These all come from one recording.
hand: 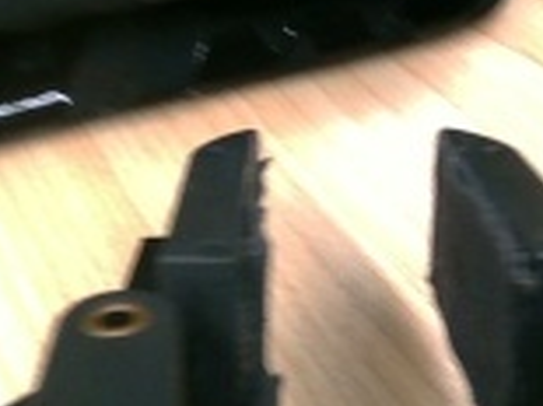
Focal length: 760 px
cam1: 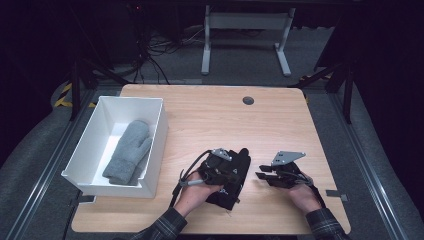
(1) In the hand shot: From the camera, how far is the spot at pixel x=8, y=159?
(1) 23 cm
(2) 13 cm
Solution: 2
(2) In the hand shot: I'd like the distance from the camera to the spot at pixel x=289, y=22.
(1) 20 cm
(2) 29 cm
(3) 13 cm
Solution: 3
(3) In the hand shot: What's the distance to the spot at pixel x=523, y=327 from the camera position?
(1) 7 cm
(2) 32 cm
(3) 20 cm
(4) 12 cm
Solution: 1
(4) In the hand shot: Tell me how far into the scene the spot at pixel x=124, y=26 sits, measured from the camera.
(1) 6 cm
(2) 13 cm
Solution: 2
